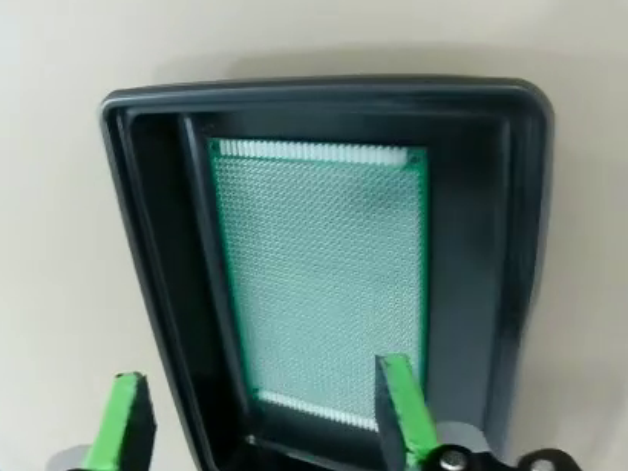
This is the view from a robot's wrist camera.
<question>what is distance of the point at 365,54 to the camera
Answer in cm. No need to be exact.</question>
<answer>Approximately 16 cm.</answer>
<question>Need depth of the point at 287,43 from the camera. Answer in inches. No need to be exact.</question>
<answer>Approximately 7 in.</answer>
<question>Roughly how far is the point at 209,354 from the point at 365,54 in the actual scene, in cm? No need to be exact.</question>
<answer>Approximately 14 cm.</answer>
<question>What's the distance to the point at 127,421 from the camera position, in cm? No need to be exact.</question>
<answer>Approximately 11 cm.</answer>
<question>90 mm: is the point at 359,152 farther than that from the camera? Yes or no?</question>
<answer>Yes.</answer>
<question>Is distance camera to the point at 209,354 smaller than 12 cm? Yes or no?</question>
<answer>No.</answer>
